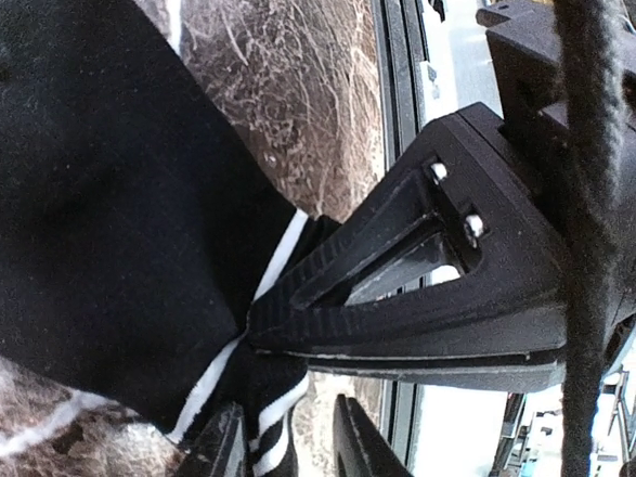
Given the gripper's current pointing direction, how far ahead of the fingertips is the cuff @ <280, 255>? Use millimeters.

36mm

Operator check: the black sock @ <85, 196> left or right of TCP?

left

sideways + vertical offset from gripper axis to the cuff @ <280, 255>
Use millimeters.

left by 2mm / up by 29mm

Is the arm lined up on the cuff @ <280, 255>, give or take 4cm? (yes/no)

yes

